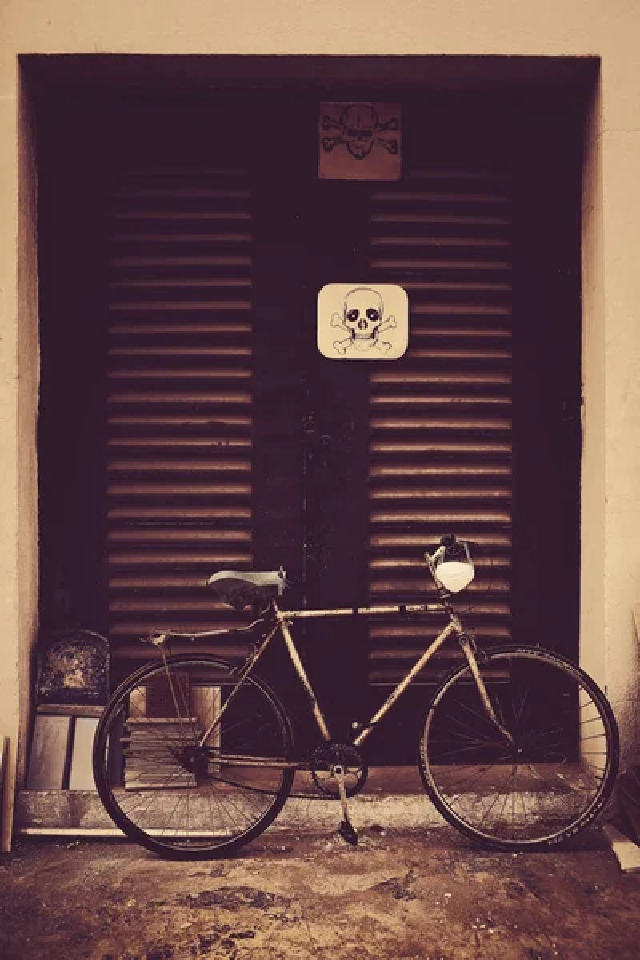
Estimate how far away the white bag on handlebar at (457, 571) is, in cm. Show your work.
Endpoints: (456, 542), (456, 594)
Physical span ≈ 23.9 cm
Span in the image = 594 - 542 = 52 px
Focal length ≈ 770 px
Depth = focal length × physical span / span in the image = 770 × 23.9 / 52 = 353.9 cm
